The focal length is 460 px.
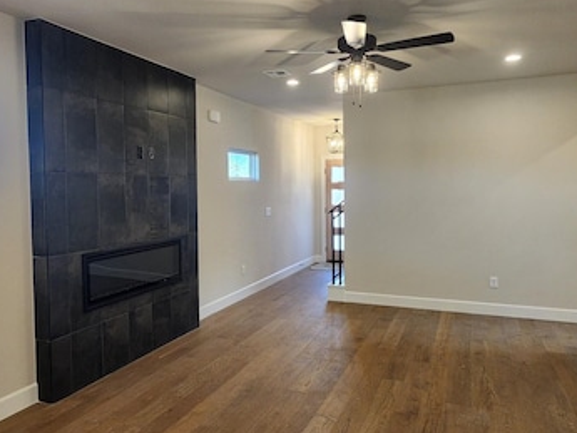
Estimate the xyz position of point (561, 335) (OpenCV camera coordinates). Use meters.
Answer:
(2.61, 1.13, 4.33)

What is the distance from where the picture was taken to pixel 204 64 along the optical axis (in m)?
4.12

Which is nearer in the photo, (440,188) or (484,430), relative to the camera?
(484,430)

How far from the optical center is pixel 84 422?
289 centimetres

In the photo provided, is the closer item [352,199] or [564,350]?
[564,350]

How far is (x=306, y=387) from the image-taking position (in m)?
3.31

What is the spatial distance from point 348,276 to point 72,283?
3.30 metres

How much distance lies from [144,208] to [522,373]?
3.33m

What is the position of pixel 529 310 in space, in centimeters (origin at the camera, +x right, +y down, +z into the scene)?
(261, 101, 489)

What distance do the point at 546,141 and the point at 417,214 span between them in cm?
154

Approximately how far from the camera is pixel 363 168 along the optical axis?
18.0 feet

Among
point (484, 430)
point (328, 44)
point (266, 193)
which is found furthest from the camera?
point (266, 193)

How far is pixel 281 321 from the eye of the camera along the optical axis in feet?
15.9

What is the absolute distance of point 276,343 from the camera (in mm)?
4209

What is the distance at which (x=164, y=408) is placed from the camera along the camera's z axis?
3.04m

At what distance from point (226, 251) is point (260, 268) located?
3.16 ft

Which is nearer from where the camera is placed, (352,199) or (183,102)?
(183,102)

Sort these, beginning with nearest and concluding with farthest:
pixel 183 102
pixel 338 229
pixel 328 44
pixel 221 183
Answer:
pixel 328 44 < pixel 183 102 < pixel 221 183 < pixel 338 229

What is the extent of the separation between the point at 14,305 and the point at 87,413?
0.85 meters

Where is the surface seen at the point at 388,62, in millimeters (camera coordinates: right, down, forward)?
(665, -1015, 2970)

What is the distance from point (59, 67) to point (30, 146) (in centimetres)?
57

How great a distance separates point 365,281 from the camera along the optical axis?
558cm

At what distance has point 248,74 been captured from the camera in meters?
4.47
